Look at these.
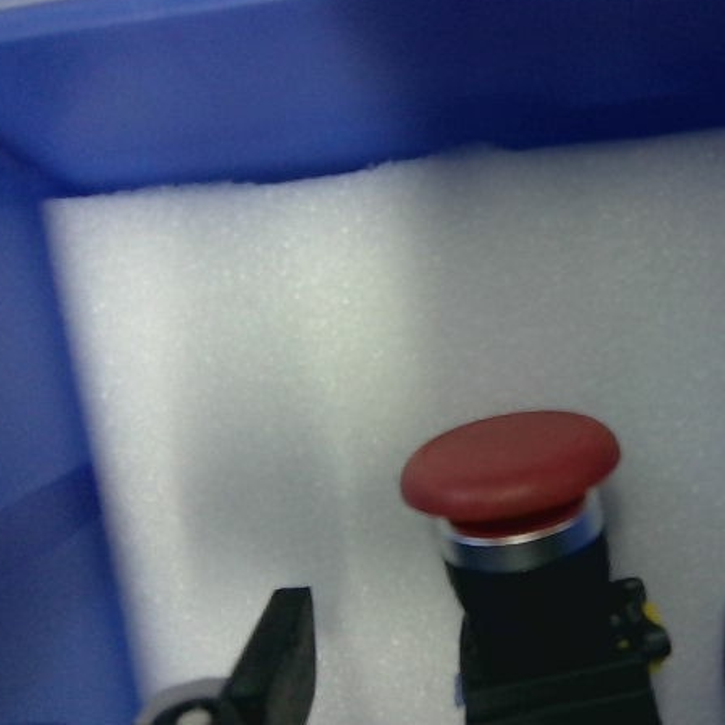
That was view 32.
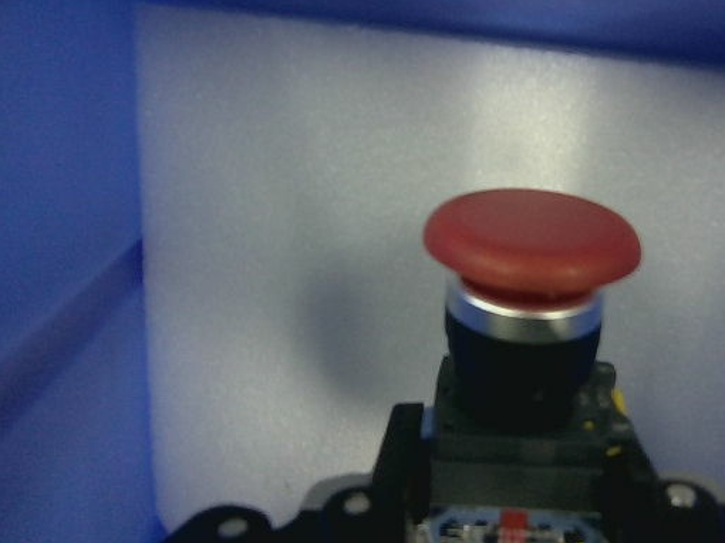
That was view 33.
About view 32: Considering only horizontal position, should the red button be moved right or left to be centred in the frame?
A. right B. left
B. left

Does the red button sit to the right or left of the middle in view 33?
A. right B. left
A. right

